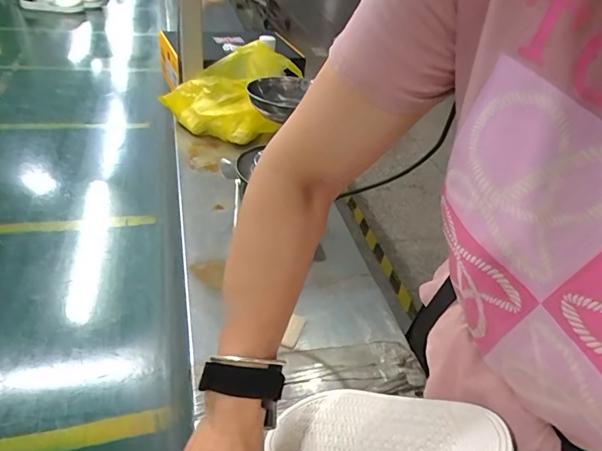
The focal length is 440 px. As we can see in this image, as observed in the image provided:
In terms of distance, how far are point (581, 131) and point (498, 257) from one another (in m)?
0.085

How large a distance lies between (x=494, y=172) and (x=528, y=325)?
9.4cm

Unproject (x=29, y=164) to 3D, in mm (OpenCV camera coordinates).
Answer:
(-527, -119, 861)

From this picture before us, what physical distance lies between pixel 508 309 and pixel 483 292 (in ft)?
0.065

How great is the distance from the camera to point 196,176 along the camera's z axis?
33.54 inches

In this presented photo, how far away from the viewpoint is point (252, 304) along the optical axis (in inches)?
12.92

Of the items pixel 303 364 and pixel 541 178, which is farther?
pixel 303 364

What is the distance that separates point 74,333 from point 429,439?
1.472 ft

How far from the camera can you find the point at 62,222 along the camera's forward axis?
720 millimetres

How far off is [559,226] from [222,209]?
59.0 cm

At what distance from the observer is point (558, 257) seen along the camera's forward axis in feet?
0.782

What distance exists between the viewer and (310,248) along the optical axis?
362mm

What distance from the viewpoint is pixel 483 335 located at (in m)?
0.314

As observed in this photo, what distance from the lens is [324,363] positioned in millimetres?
518

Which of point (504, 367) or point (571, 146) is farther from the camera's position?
point (504, 367)

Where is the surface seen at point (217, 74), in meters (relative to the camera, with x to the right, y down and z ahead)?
(-0.186, -0.337, 0.987)

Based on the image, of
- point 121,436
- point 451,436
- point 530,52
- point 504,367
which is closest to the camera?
point 530,52

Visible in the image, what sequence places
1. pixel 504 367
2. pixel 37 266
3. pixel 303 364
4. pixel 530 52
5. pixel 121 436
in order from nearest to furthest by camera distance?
pixel 530 52
pixel 504 367
pixel 121 436
pixel 303 364
pixel 37 266

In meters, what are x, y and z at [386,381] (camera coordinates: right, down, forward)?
(0.098, 0.180, 0.511)

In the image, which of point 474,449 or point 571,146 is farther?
point 474,449

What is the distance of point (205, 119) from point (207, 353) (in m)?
0.585

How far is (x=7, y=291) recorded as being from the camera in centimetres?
59.1

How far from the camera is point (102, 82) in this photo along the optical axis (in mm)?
1355
